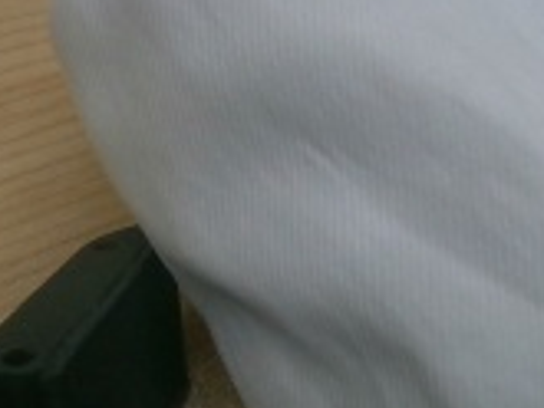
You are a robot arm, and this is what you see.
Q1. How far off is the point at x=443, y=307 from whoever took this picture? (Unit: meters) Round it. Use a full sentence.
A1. The distance from the camera to the point at x=443, y=307 is 0.06 meters.

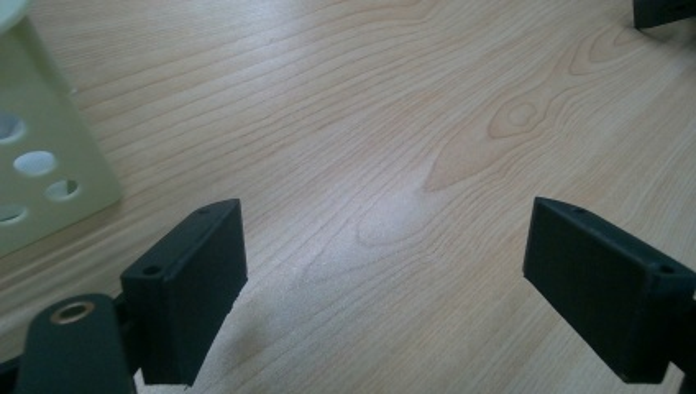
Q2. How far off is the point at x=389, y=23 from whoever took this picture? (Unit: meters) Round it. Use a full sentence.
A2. The distance from the camera to the point at x=389, y=23 is 0.23 meters.

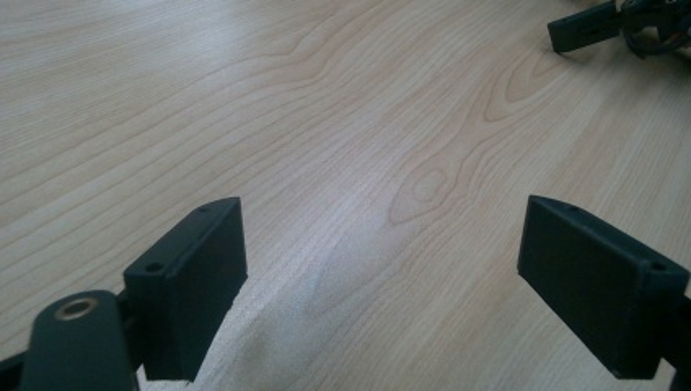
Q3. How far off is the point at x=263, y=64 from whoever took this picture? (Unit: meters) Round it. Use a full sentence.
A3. The distance from the camera to the point at x=263, y=64 is 0.21 meters.

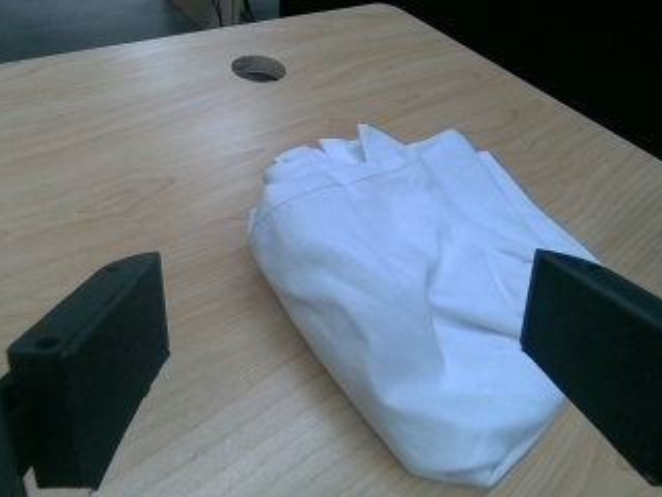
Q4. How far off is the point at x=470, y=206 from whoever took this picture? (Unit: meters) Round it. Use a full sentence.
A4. The distance from the camera to the point at x=470, y=206 is 0.28 meters.

